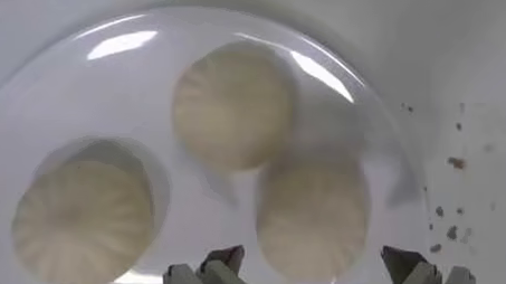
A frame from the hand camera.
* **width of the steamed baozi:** 9cm
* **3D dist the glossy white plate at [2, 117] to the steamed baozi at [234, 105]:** 15cm
